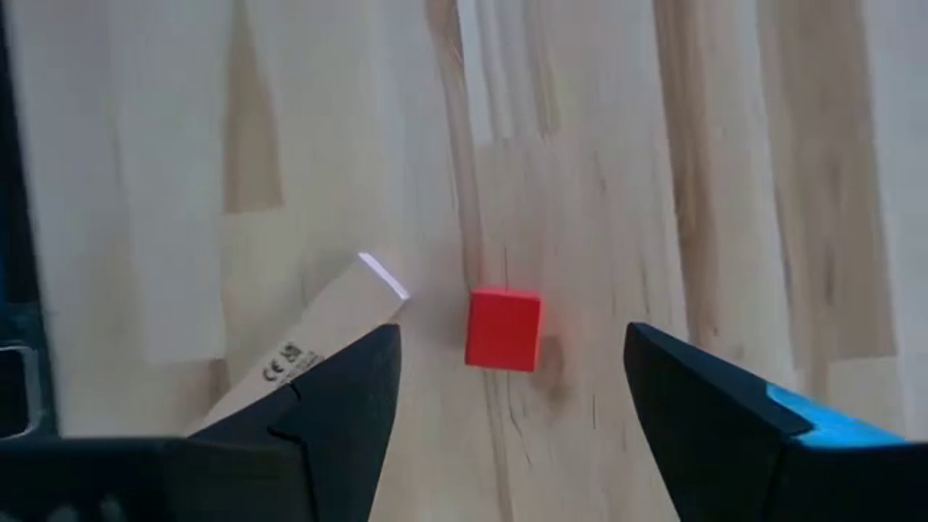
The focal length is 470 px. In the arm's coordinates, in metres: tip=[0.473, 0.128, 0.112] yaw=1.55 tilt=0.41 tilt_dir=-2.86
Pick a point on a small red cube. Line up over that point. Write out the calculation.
Small red cube: at (503, 329)
Going straight down, the gripper lands at: (524, 314)
Gap right in the picture ~ -0.008 m
Gap up in the picture ~ -0.006 m
Picture right, in the arm's axes = (cos(yaw), sin(yaw)) = (cos(1.55), sin(1.55)) = (0.021, 1.000)
Picture up, in the arm's axes = (-sin(yaw), cos(yaw)) = (-1.000, 0.021)
Move = gap right * picture right + gap up * picture up = -0.008 * (0.021, 1.000) + (-0.006) * (-1.000, 0.021) = (0.006, -0.008) m
New position = tip + move = (0.473, 0.128) + (0.006, -0.008) = (0.479, 0.120) m
Length of the move = sqrt(0.006**2 + (-0.008)**2) = 0.010 m
Lined up to begin with (within 0.02 m)? 0.010 < 0.02, so yes
